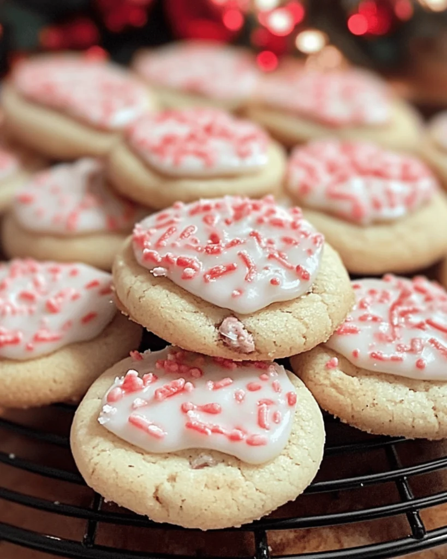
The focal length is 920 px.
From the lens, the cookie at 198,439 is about 23.0 cm away.
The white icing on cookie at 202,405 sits 23.6 cm from the camera.
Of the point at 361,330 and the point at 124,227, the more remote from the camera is the point at 124,227.
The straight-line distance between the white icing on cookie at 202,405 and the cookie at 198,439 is 0.9 cm.
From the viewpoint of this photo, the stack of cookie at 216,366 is 24.7 cm away.
